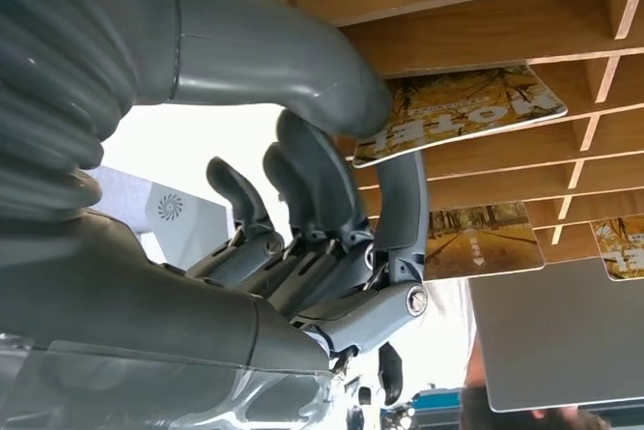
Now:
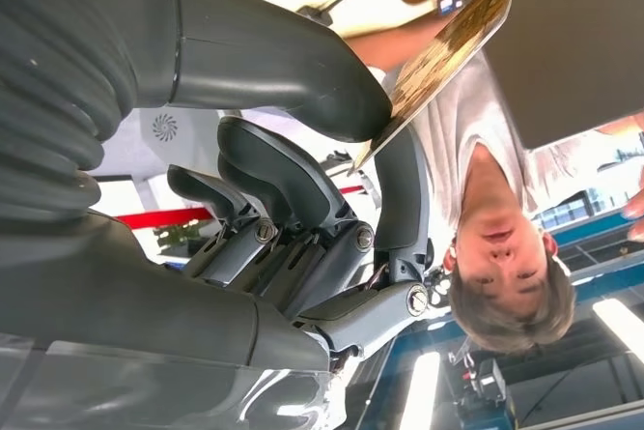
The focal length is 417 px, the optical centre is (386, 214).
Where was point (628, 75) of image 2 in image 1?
[602, 358]
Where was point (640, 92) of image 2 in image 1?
[613, 379]
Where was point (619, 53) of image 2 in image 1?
[597, 332]
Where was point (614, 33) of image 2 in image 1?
[595, 310]
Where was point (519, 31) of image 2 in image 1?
[506, 282]
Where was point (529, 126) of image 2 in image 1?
[499, 383]
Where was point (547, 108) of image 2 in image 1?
[520, 369]
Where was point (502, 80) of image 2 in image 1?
[482, 327]
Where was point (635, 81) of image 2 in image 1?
[609, 366]
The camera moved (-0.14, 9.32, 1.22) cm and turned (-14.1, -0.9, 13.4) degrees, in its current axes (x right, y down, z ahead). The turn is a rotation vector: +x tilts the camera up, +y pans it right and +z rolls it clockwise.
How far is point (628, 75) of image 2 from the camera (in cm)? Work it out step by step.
Same point in image 1: (602, 358)
Lens distortion: small
Corrected for the turn = (602, 358) rotated by (14.1, 0.9, -13.4) degrees = (617, 200)
Shift in y = 200 - 75 = 125 px
Pixels from centre = 200 - 214 = -14 px
Depth = (focal length * move down - pixels from centre * move ahead) / shift = (417 * 9.32 - (-14) * 1.22) / 125 = (3886.44 - (-17.08)) / 125 = 3903.52 / 125 = 31.2 cm
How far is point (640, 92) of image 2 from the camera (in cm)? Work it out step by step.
Same point in image 1: (613, 379)
Lens distortion: small
Corrected for the turn = (613, 379) rotated by (14.1, 0.9, -13.4) degrees = (630, 216)
Shift in y = 216 - 92 = 124 px
Pixels from centre = 216 - 214 = 2 px
Depth = (focal length * move down - pixels from centre * move ahead) / shift = (417 * 9.32 - 2 * 1.22) / 124 = (3886.44 - 2.44) / 124 = 3884 / 124 = 31.3 cm
